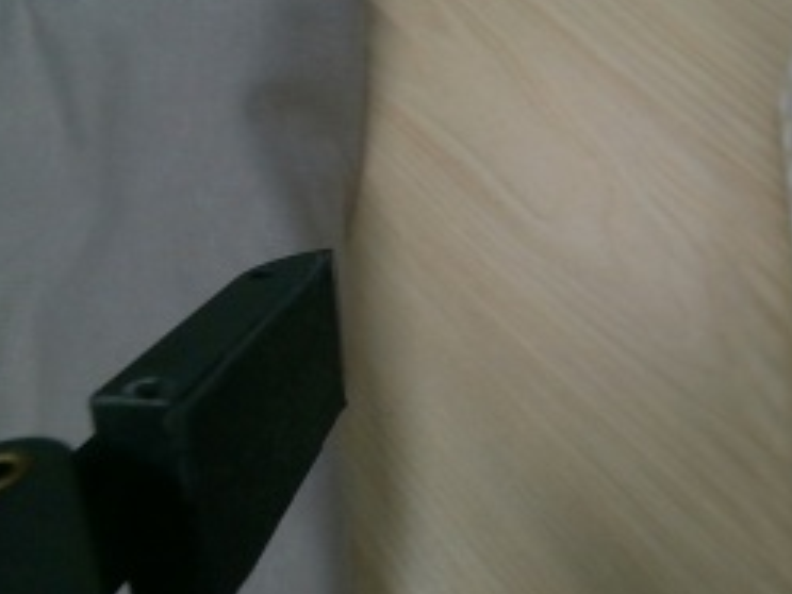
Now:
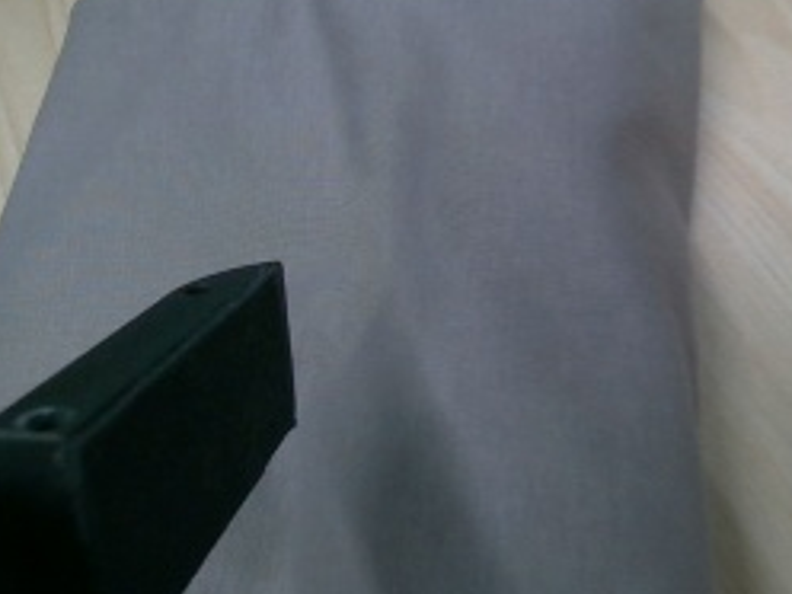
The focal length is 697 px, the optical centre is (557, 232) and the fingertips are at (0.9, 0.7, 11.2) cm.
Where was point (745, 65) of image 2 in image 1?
[412, 51]
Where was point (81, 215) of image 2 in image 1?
out of view
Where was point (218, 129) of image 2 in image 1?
out of view
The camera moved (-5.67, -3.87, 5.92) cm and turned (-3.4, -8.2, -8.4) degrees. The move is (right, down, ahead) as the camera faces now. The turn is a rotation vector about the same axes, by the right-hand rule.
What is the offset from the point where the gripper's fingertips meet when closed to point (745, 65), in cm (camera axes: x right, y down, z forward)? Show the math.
Match in image 1: (412, 51)
Lens distortion: small
Without the rotation = (412, 51) rotated by (3.4, 8.2, 8.4) degrees = (543, -3)
Disparity in x = 543 - 745 = -202 px
Pixels from centre = 543 - 557 = -14 px
Depth = (focal length * move right - pixels from centre * move ahead) / disparity = (697 * (-5.67) - (-14) * 5.92) / (-202) = (-3951.99 - (-82.88)) / (-202) = -3869.11 / (-202) = 19.2 cm
Right of the camera = (x - centre x) * depth / focal length = (745 - 557) * 19.2 / 697 = 5.2 cm
Down from the camera = (y - centre y) * depth / focal length = (65 - 232) * 19.2 / 697 = -4.6 cm
From the fingertips = (right, down, depth) - fingertips = (5.2, -4.6, 19.2) - (0.9, 0.7, 11.2) = (4.3, -5.3, 8.0) cm
Would closing now pinch that exact spot? no
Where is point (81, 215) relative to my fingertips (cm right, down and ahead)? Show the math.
Match in image 1: out of view, so can't triangulate
Estimated depth: about 15.0 cm
Right of the camera: about -10.4 cm
Down from the camera: about -0.4 cm
From the fingertips = (right, down, depth) - fingertips = (-10.4, -0.4, 15.0) - (0.9, 0.7, 11.2) = (-11.3, -1.1, 3.8) cm
Would closing now pinch that exact spot? no
